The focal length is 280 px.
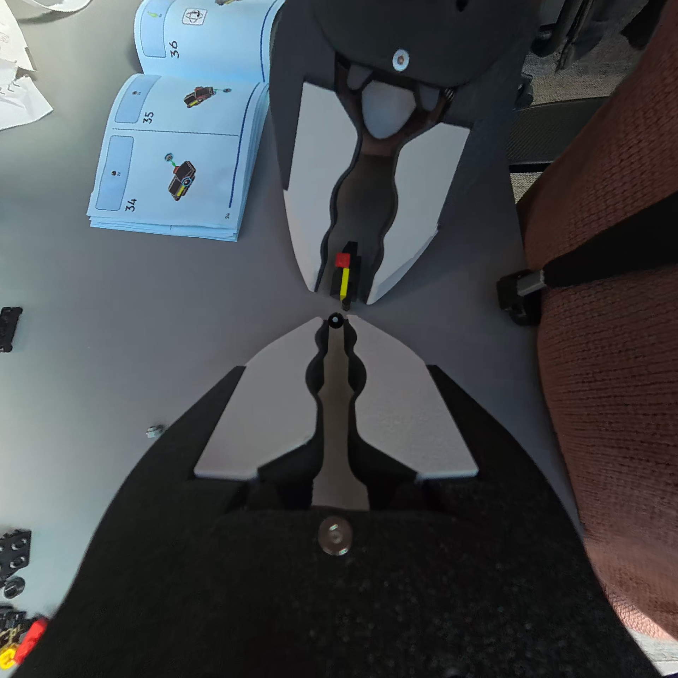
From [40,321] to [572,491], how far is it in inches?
12.86

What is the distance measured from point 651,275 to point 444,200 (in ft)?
0.27

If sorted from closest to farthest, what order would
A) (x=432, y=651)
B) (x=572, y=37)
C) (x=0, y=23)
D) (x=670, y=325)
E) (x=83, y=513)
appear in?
(x=432, y=651) < (x=670, y=325) < (x=83, y=513) < (x=0, y=23) < (x=572, y=37)

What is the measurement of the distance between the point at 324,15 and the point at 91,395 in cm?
21.5

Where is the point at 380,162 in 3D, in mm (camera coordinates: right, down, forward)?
(30, -127, 204)

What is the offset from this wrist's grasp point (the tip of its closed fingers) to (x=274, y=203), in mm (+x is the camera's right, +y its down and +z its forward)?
(-44, -84, 54)

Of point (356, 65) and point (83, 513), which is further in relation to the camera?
point (83, 513)

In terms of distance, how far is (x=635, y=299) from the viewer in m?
0.11

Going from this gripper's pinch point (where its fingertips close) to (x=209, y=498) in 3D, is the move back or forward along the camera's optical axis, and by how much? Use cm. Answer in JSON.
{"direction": "back", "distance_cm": 8.5}

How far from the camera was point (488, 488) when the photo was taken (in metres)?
0.06

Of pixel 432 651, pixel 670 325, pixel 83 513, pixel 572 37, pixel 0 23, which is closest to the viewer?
pixel 432 651

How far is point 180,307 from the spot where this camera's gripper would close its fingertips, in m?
0.11

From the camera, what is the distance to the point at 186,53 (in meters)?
0.21

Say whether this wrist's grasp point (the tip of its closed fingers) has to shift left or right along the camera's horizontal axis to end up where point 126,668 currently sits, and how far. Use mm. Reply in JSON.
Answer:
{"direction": "left", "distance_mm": 27}

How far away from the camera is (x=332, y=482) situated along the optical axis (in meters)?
0.15

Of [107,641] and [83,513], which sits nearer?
[107,641]

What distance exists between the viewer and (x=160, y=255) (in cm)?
18.9

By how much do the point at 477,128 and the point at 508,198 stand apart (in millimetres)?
99

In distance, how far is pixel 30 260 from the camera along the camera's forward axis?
189 millimetres

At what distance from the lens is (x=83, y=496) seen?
154 millimetres

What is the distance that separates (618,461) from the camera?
120 millimetres

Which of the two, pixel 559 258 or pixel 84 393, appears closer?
pixel 559 258

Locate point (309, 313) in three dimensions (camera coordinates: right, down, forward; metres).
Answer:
(-0.019, -0.016, 0.178)

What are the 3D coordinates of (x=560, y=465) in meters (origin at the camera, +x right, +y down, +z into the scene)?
(0.121, 0.069, 0.155)

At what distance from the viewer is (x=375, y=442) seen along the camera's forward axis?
0.228 feet

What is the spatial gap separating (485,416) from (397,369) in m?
0.03
